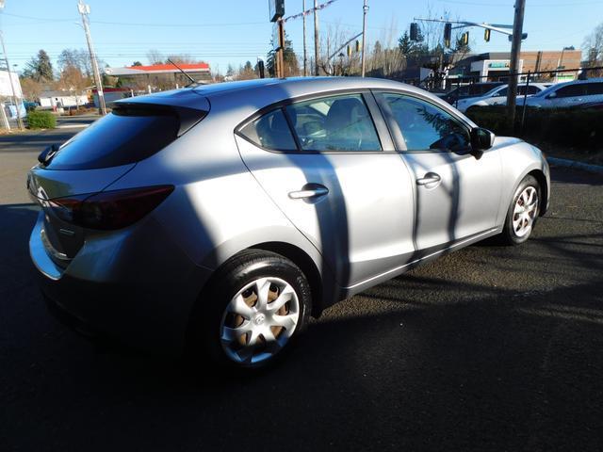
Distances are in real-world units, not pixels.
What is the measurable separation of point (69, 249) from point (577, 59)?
90620 mm

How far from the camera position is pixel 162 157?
215 centimetres

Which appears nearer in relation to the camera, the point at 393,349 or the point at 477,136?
the point at 393,349

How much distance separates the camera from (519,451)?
6.33 feet

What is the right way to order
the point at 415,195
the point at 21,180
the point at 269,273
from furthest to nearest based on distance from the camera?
the point at 21,180, the point at 415,195, the point at 269,273

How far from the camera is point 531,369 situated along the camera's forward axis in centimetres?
247

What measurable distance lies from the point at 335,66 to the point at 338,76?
3755 centimetres

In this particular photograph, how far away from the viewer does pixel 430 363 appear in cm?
255

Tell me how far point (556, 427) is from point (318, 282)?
4.55 ft

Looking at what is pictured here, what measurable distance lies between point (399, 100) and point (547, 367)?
1.98 meters

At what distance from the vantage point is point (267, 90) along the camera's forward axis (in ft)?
8.55

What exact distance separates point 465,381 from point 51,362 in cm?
247

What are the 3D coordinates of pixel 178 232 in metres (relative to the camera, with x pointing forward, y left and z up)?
(2.03, 0.57, -0.03)

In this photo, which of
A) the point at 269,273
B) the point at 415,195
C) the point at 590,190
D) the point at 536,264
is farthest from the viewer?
the point at 590,190

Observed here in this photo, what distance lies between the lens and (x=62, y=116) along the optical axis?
174 ft

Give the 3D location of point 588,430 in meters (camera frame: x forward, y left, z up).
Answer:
(2.01, -1.32, -0.94)

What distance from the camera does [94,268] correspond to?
203 cm

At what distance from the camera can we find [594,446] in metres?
1.93

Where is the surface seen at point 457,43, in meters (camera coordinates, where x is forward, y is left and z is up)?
(56.34, -20.10, 23.50)

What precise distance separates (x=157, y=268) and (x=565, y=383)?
2.20 meters

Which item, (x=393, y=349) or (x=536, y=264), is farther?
(x=536, y=264)

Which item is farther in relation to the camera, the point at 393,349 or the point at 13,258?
the point at 13,258

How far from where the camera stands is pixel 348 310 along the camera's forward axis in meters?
3.25
